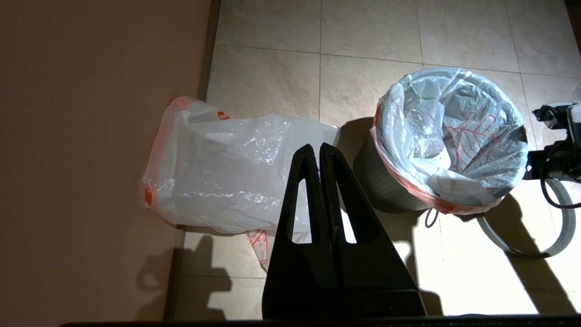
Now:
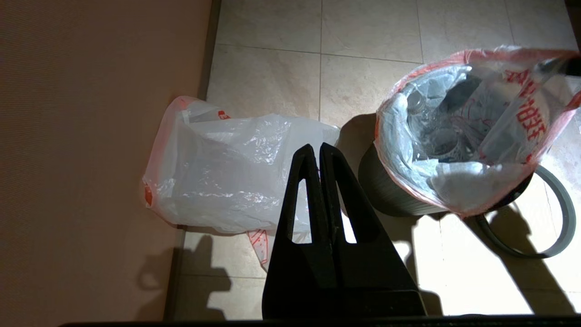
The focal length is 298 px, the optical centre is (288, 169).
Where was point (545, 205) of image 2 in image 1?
[545, 204]
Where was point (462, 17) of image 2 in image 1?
[461, 17]
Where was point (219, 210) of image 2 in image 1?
[219, 211]
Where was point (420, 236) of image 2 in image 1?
[420, 235]
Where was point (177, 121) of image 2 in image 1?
[176, 122]
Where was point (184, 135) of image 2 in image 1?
[184, 135]
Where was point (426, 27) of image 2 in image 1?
[426, 26]
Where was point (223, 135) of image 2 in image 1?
[222, 136]
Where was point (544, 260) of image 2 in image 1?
[546, 260]
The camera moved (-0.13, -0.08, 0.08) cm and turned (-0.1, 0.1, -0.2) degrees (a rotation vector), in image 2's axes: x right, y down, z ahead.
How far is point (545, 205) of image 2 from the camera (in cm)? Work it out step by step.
Same point in image 1: (545, 204)
Lens distortion: small
Without the rotation = (545, 204) rotated by (0.1, -0.1, 0.2) degrees = (544, 204)
Shift in x = 544 − 545 = -1 px, too small to triangulate
Depth by eye ≈ 76.9 cm
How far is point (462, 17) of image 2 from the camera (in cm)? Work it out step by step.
Same point in image 1: (461, 17)
Lens distortion: small
Without the rotation = (461, 17) rotated by (0.1, -0.1, 0.2) degrees = (461, 17)
Shift in x = 461 − 462 = -1 px, too small to triangulate
Depth by eye ≈ 100.5 cm
